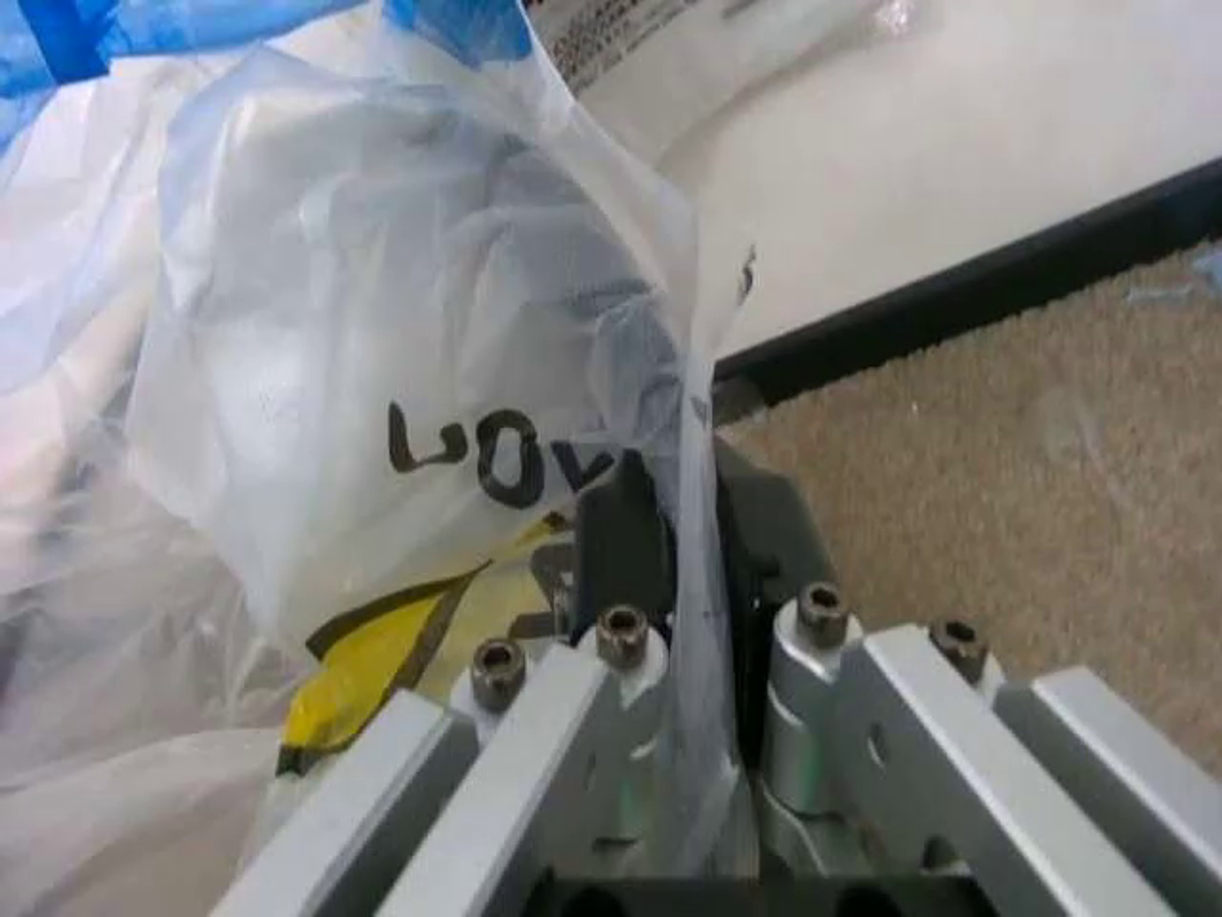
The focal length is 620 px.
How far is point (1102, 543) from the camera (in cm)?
36.3
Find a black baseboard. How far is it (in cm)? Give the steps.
Pixel: (1159, 220)
Endpoints: (966, 262), (990, 322)
Size in pixels = √((990 − 966)² + (322 − 262)²) = 65 px
Actual size ≈ 4.2 cm
Depth = focal length × actual size ÷ size in pixels = 620 × 4.2 ÷ 65 = 40.1 cm
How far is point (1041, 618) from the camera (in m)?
0.36
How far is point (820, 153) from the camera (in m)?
0.37
